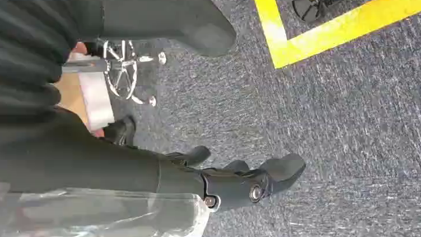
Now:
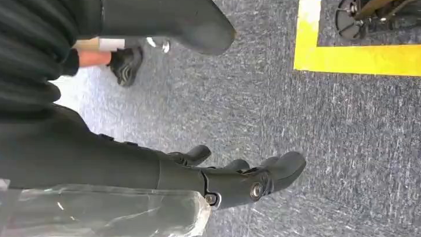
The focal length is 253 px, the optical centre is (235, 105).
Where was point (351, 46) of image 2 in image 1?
[318, 26]
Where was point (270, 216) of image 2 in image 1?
[309, 222]
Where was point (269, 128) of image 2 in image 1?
[274, 134]
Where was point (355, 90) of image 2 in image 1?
[338, 62]
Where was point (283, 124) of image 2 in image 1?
[285, 123]
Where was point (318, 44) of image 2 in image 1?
[288, 37]
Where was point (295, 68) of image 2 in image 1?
[276, 67]
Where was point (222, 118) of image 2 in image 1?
[227, 144]
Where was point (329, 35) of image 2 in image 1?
[294, 25]
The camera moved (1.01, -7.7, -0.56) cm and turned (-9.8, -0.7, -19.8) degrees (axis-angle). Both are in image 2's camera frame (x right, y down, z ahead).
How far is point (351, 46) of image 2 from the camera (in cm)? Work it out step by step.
Match in image 1: (318, 26)
Lens distortion: small
Corrected for the turn = (318, 26) rotated by (9.8, 0.7, 19.8) degrees = (358, 12)
Parallax in y = 12 - 46 = -34 px
Pixels from centre = 12 - 105 = -93 px
Depth = (focal length · move down - pixels from centre · move ahead) / parallax = (253 · (-7.7) - (-93) · (-0.56)) / (-34) = (-1948.1 - 52.08) / (-34) = -2000.18 / (-34) = 58.8 cm
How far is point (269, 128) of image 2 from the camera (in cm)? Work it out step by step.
Match in image 1: (274, 134)
Lens distortion: small
Corrected for the turn = (274, 134) rotated by (9.8, 0.7, 19.8) degrees = (272, 103)
Parallax in y = 103 - 128 = -25 px
Pixels from centre = 103 - 105 = -2 px
Depth = (focal length · move down - pixels from centre · move ahead) / parallax = (253 · (-7.7) - (-2) · (-0.56)) / (-25) = (-1948.1 - 1.12) / (-25) = -1949.22 / (-25) = 78.0 cm
